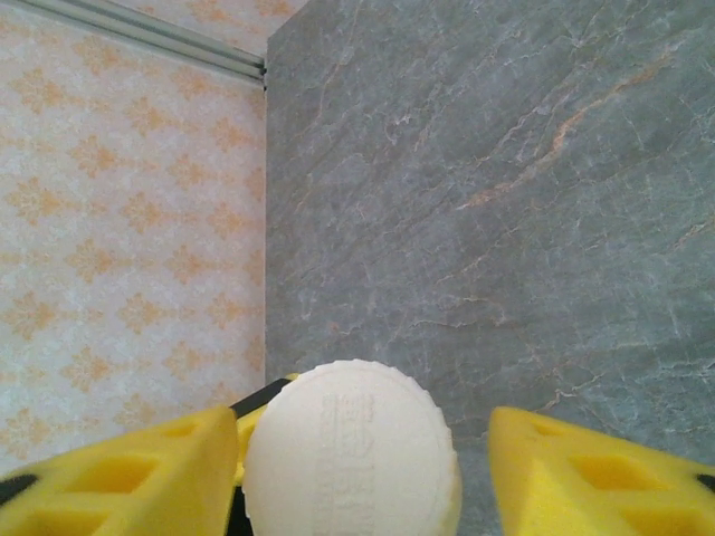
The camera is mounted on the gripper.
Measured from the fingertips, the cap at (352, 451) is 0.6 centimetres away.
